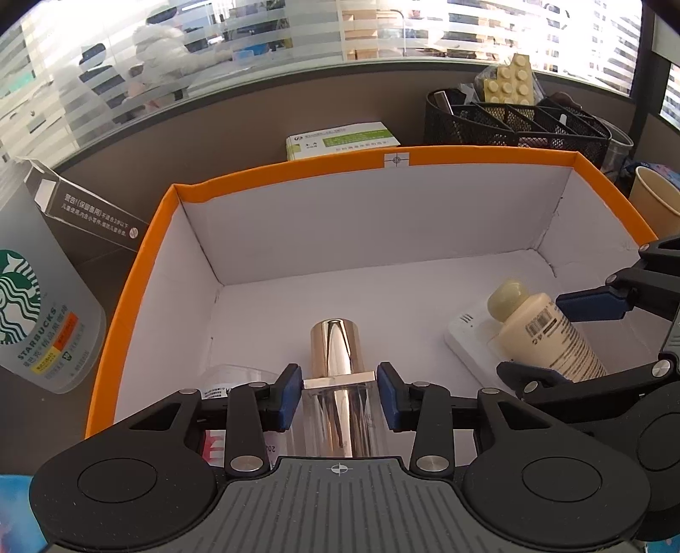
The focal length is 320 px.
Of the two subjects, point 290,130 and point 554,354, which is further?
point 290,130

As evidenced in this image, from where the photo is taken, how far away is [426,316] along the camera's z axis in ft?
0.724

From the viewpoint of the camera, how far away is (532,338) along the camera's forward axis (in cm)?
14.6

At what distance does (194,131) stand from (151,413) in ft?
0.858

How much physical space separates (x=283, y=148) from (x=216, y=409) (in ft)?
0.855

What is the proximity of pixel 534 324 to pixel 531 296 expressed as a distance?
0.73 inches

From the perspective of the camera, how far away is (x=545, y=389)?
0.106 m

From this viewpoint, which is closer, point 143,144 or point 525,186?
point 525,186

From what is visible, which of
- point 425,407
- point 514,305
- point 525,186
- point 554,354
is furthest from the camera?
point 525,186

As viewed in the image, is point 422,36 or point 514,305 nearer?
point 514,305

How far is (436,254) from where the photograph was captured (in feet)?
0.804

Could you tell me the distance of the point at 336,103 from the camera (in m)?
0.255

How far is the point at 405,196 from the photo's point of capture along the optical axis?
0.640 feet

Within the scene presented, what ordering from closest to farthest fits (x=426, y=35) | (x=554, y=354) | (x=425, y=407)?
(x=425, y=407)
(x=554, y=354)
(x=426, y=35)

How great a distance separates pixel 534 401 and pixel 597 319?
0.066m

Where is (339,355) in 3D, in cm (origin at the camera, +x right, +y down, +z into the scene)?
(-0.1, 3.5, 17.5)

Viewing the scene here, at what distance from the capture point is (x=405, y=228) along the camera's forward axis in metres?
0.219

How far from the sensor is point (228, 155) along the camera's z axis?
0.271 metres

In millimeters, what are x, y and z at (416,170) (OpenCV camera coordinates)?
(46, -75, 180)

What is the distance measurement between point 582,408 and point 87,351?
0.335 metres

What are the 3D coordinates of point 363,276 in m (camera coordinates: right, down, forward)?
(0.018, -0.013, 0.247)

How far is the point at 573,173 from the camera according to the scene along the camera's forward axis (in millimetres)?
177

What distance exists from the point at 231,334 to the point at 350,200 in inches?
5.04
